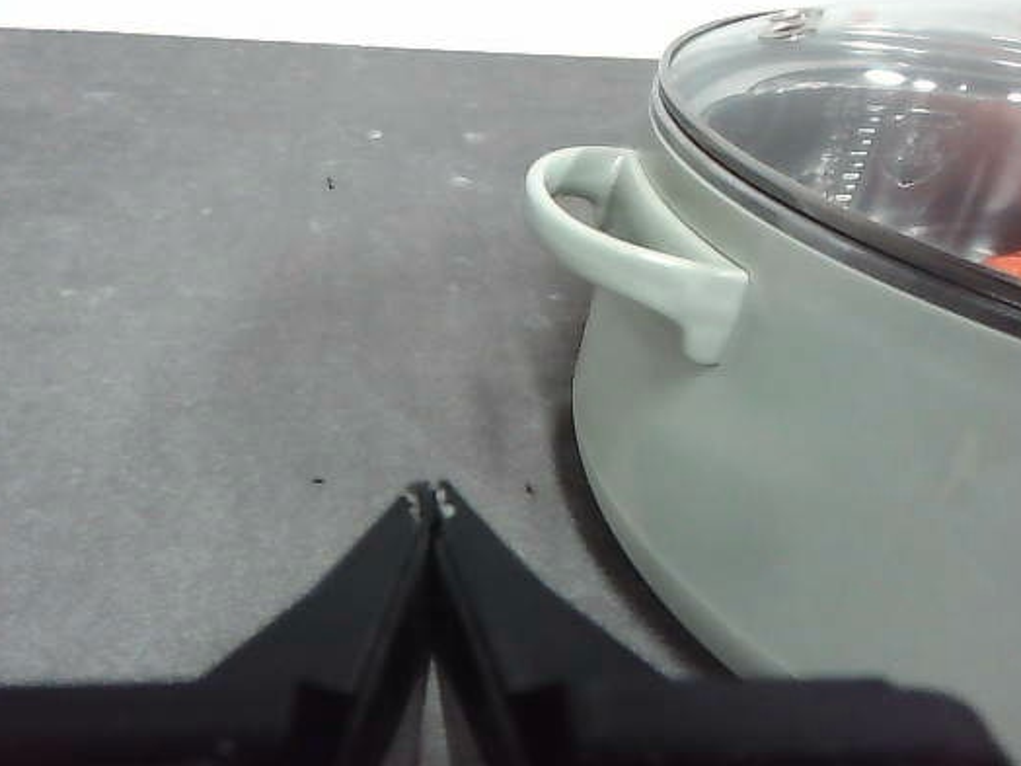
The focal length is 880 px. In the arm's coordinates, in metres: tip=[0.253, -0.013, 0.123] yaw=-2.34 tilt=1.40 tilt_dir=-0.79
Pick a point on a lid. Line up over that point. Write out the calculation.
Lid: pixel (885, 117)
Going straight down, the gripper lands: below the image
Gap right in the image ≈ 0.164 m
Gap up in the image ≈ 0.212 m
Image right, in the arm's axes = (cos(yaw), sin(yaw)) = (cos(-2.34), sin(-2.34)) = (-0.696, -0.718)
Image up, in the arm's axes = (-sin(yaw), cos(yaw)) = (0.718, -0.696)
Move = gap right × image right + gap up × image up = 0.164 × (-0.696, -0.718) + 0.212 × (0.718, -0.696) = (0.038, -0.265) m
Target = tip + move = (0.253, -0.013) + (0.038, -0.265) = (0.291, -0.278) m
Length of the move = √(0.038² + (-0.265)²) = 0.268 m
Lined up before the move (within 0.02 m)? 0.268 ≥ 0.02, so no
